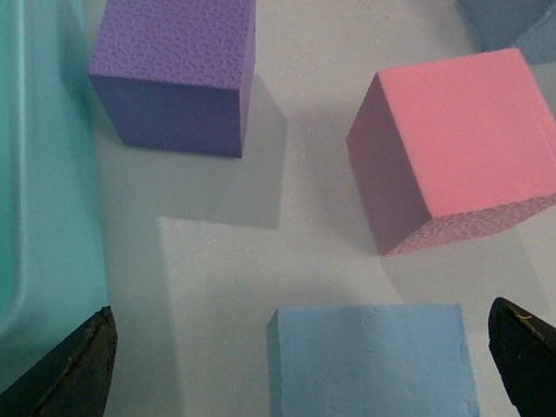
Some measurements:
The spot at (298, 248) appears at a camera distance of 21.8 centimeters.
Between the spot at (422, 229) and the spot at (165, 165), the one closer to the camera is the spot at (422, 229).
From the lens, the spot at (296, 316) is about 14.4 centimeters away.
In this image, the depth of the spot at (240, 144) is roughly 21.3 centimeters.
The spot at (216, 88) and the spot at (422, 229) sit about 9.3 centimeters from each other.
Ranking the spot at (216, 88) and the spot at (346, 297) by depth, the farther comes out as the spot at (346, 297).
